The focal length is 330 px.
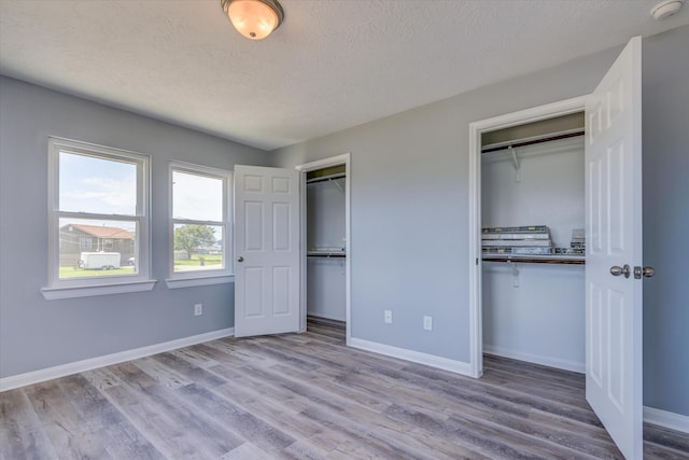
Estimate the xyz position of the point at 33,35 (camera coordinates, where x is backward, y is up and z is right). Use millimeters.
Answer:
(-2014, 1195, -1905)

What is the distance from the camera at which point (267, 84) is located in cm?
266

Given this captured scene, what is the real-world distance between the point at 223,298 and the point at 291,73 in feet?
8.94

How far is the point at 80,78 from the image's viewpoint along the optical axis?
8.34 ft

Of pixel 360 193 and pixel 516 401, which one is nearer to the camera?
pixel 516 401

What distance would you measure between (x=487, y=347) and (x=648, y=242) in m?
1.72

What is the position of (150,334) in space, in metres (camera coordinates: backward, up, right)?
(-3.29, -1.05, -1.95)

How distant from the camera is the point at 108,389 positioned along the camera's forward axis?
249 centimetres

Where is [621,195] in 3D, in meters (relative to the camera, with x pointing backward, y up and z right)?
(-1.68, 0.18, 1.42)

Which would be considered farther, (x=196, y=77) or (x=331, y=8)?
(x=196, y=77)

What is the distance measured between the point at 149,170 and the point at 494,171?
11.5 feet

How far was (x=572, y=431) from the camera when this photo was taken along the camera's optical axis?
1892mm

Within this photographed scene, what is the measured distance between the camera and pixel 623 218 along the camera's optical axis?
1647 millimetres

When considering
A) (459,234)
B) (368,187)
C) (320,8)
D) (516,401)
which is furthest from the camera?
(368,187)

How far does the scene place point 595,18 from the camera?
1.86 meters

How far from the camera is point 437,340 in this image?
291cm

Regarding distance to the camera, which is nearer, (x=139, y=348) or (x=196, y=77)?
(x=196, y=77)

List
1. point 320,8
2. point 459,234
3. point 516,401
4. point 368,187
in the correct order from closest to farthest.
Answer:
point 320,8 < point 516,401 < point 459,234 < point 368,187

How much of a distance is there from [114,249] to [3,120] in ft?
4.17

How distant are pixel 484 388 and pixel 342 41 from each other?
264 cm

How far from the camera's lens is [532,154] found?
3.08 meters

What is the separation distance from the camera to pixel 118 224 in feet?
10.4

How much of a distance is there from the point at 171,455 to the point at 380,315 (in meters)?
2.07
